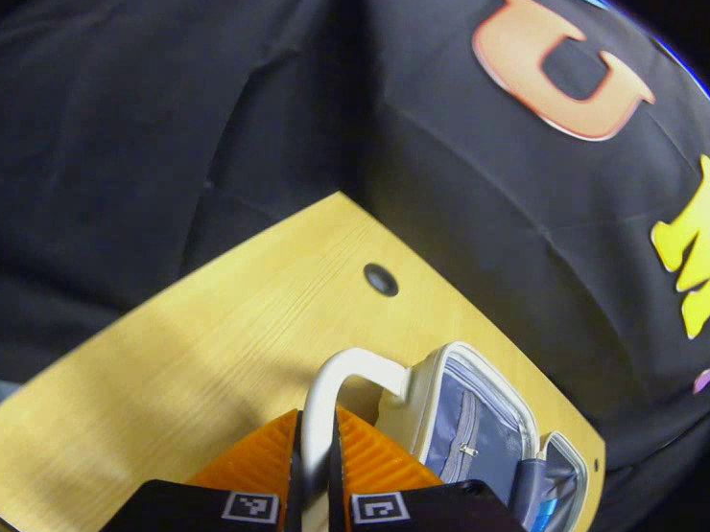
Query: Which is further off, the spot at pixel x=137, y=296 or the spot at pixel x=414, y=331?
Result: spot at pixel x=137, y=296
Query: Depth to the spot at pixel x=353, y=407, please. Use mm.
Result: 207
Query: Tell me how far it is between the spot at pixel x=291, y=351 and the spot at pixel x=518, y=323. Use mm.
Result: 431
